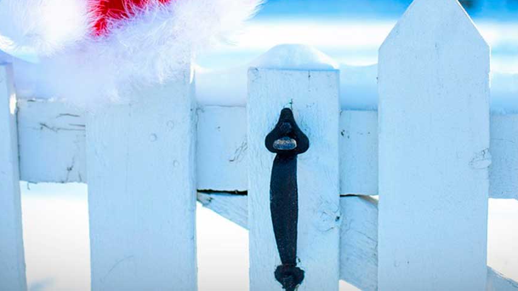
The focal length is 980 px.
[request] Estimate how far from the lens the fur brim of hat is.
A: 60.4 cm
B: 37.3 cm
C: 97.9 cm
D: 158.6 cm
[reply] C
